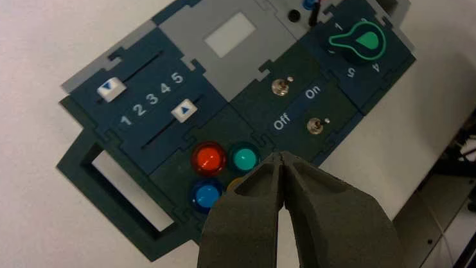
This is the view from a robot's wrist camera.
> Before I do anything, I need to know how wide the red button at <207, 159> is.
It's about 2.9 cm across.
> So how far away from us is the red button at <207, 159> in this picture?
About 25.4 cm from the camera.
